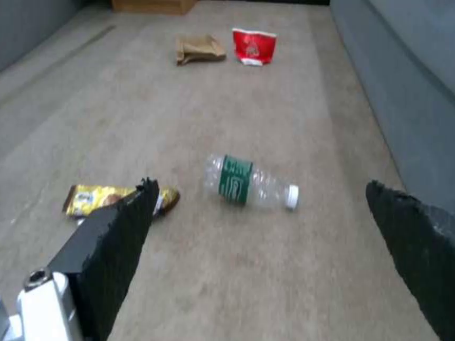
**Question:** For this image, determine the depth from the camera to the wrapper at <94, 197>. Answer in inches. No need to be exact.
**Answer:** About 19 inches from the camera.

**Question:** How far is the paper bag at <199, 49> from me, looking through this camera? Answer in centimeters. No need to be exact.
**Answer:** I'd say 94 centimeters.

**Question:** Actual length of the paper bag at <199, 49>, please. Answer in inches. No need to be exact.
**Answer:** Maybe 7 inches.

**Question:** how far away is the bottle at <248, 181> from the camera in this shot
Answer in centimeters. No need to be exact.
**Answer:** About 46 centimeters.

